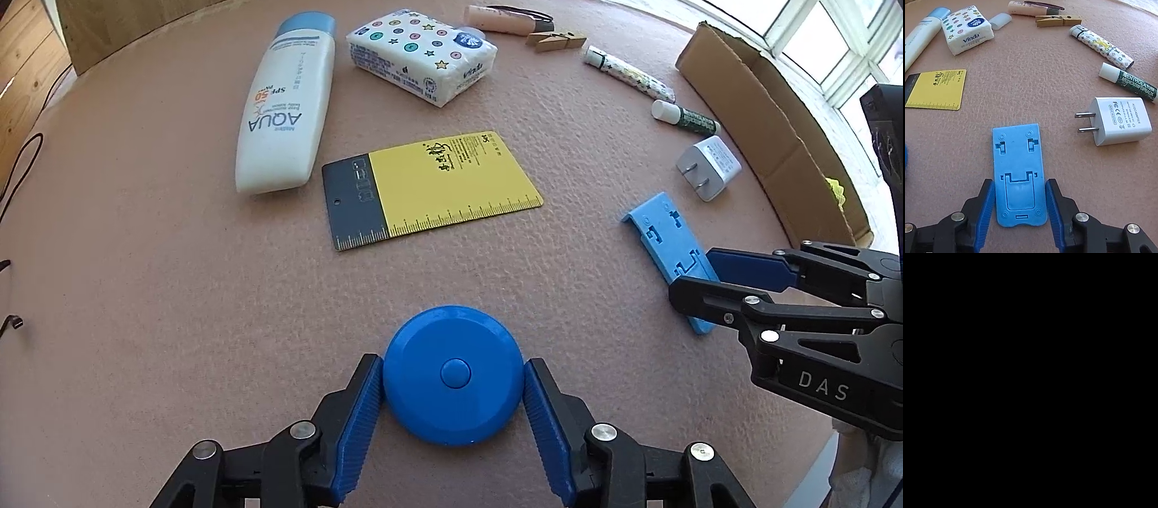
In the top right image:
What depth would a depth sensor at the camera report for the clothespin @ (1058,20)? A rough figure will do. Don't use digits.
one hundred seventy-seven millimetres
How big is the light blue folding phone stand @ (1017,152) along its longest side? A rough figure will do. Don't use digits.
seventy-five millimetres
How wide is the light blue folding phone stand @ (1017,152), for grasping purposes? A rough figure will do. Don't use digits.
thirty-seven millimetres
